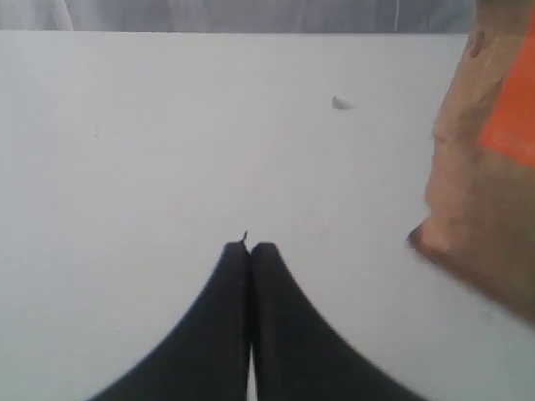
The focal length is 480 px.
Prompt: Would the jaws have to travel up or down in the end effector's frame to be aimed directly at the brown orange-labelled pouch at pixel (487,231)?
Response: Down

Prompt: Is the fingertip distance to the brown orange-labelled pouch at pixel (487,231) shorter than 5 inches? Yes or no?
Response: No

